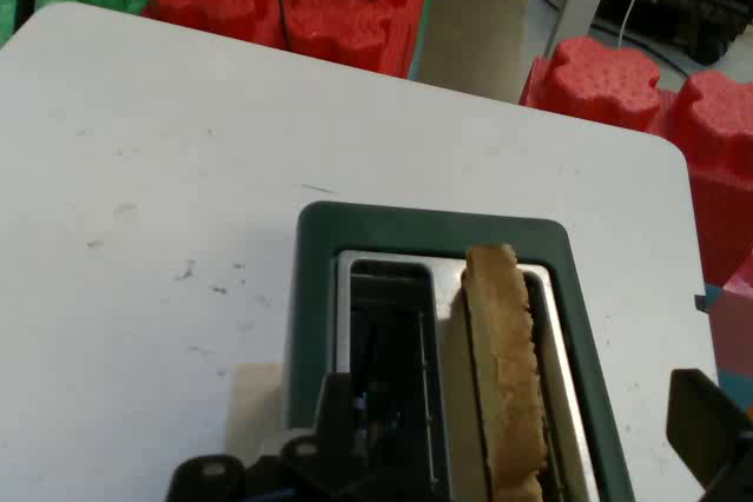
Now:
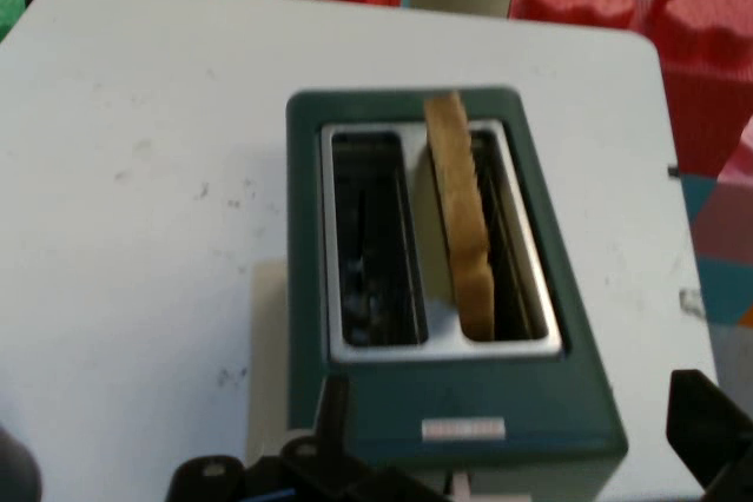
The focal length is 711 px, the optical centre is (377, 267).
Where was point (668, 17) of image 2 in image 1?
[694, 118]
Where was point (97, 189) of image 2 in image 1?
[67, 257]
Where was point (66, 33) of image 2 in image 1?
[55, 71]
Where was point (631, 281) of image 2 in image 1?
[654, 427]
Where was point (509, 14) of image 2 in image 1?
[526, 94]
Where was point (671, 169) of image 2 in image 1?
[698, 297]
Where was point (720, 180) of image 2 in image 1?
[726, 290]
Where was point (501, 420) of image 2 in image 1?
out of view
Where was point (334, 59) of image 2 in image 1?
[345, 132]
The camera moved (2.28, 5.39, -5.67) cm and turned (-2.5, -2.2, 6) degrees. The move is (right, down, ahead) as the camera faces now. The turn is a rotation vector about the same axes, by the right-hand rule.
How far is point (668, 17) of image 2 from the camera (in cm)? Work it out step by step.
In image 1: (694, 118)
Lens distortion: small
Corrected for the turn = (694, 118) rotated by (2.5, 2.2, -6) degrees = (711, 47)
Disparity in x = 711 - 668 = 43 px
Pixels from centre = 711 - 377 = 334 px
Depth = (focal length · move right - pixels from centre · move ahead) / disparity = (711 · 2.28 - 334 · (-5.67)) / 43 = (1621.08 - (-1893.78)) / 43 = 3514.86 / 43 = 81.7 cm
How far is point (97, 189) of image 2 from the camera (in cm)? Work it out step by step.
In image 1: (67, 257)
Lens distortion: small
Corrected for the turn = (67, 257) rotated by (2.5, 2.2, -6) degrees = (98, 257)
Disparity in y = 257 - 189 = 68 px
Pixels from centre = 257 - 267 = -10 px
Depth = (focal length · move down - pixels from centre · move ahead) / disparity = (711 · 5.39 - (-10) · (-5.67)) / 68 = (3832.29 - 56.7) / 68 = 3775.59 / 68 = 55.5 cm
